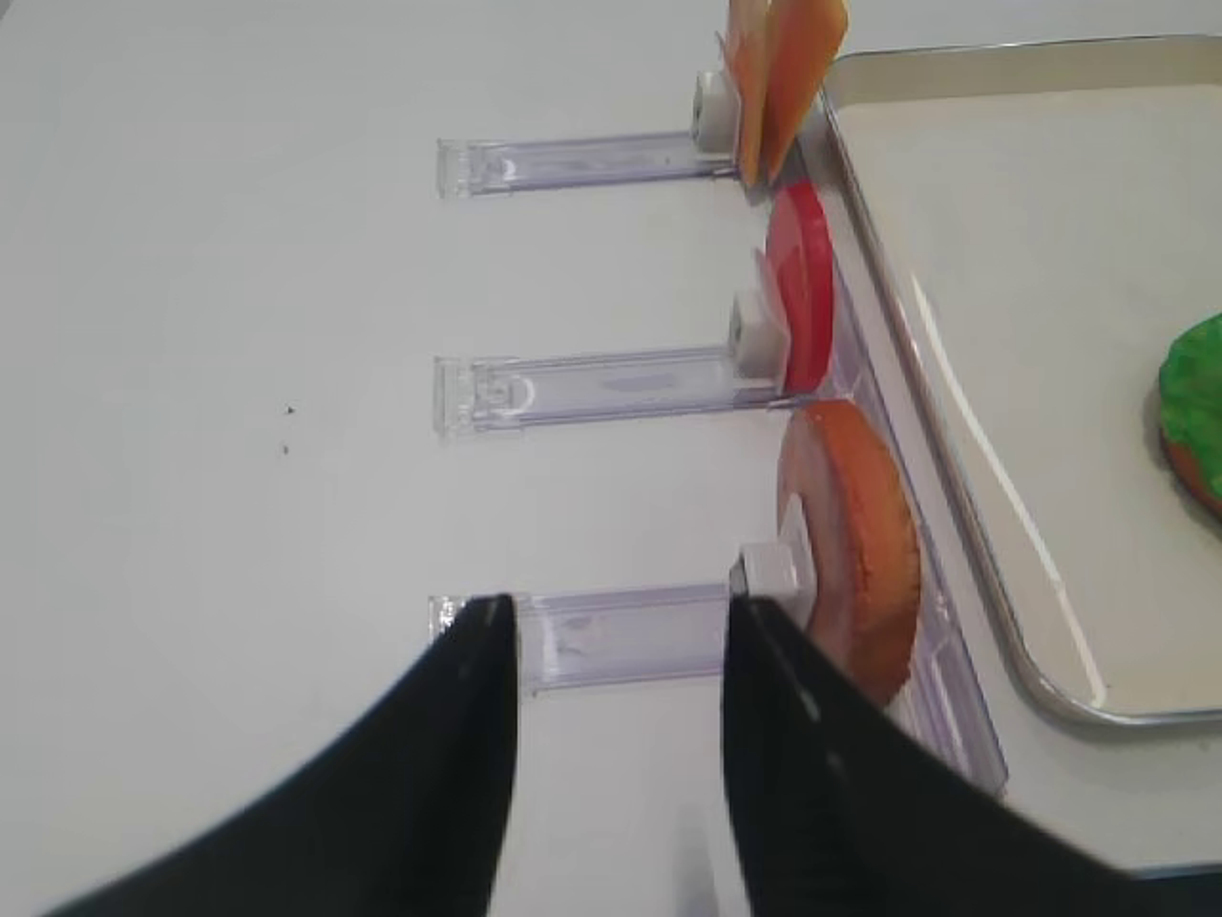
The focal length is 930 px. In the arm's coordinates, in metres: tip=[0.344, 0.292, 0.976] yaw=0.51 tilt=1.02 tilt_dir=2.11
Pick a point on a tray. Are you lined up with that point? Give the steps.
Tray: pixel (1033, 182)
Spot straight below the gripper: (648, 914)
Error right in the image ≈ 0.202 m
Error up in the image ≈ 0.324 m
Image right, in the arm's axes = (cos(yaw), sin(yaw)) = (cos(0.51), sin(0.51)) = (0.873, 0.488)
Image up, in the arm's axes = (-sin(yaw), cos(yaw)) = (-0.488, 0.873)
Move = error right × image right + error up × image up = 0.202 × (0.873, 0.488) + 0.324 × (-0.488, 0.873) = (0.018, 0.381) m
Target = tip + move = (0.344, 0.292) + (0.018, 0.381) = (0.362, 0.673) m
Length of the move = √(0.018² + 0.381²) = 0.381 m
Lined up (within 0.02 m)? 0.381 ≥ 0.02, so no
